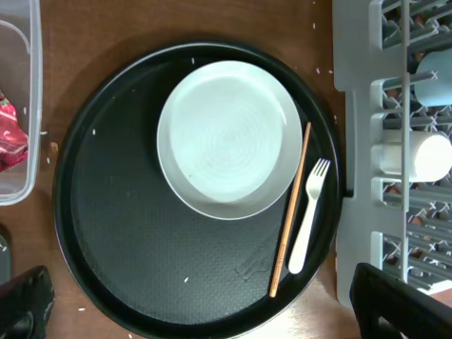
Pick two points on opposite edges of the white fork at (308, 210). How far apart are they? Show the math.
True span ~ 15.9 cm
Edge pixels: (292, 272), (322, 159)
Span in the image = sqrt((322 - 292)**2 + (272 - 159)**2) = 117 px
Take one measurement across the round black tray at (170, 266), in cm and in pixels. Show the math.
True span ~ 36.0 cm
Edge pixels: (53, 191), (342, 191)
Span in the image = 342 - 53 = 289 px
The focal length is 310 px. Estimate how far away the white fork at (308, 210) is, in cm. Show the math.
Distance from the camera = focal length * true span / span in the image = 310 * 15.9 / 117 = 42.1 cm
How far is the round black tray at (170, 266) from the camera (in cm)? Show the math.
Distance from the camera = focal length * true span / span in the image = 310 * 36.0 / 289 = 38.6 cm
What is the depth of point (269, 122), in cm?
39.7
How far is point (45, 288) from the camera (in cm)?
9.2
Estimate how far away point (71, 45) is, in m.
0.322
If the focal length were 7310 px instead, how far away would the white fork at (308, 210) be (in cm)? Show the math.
Distance from the camera = focal length * true span / span in the image = 7310 * 15.9 / 117 = 993.4 cm
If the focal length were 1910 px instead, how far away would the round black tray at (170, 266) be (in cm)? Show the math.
Distance from the camera = focal length * true span / span in the image = 1910 * 36.0 / 289 = 237.9 cm
